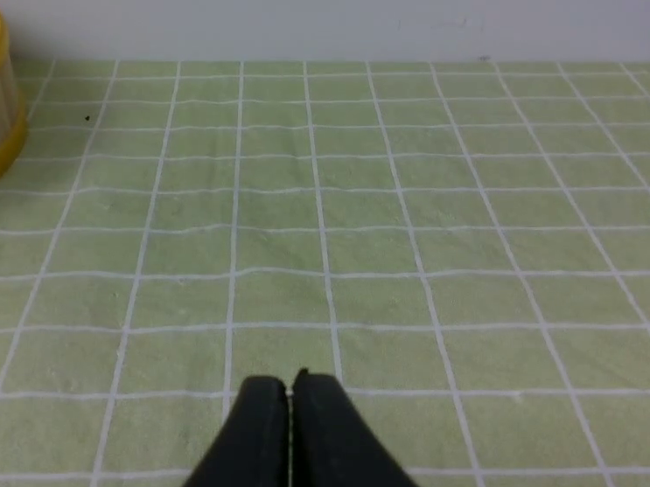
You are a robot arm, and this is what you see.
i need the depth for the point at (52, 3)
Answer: roughly 57.6 cm
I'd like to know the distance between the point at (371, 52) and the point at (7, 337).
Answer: roughly 36.9 cm
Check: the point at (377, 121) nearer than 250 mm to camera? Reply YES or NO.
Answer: NO
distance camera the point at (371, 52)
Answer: roughly 61.1 cm
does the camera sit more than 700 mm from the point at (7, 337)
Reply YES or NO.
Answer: NO
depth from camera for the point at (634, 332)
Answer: roughly 37.0 cm
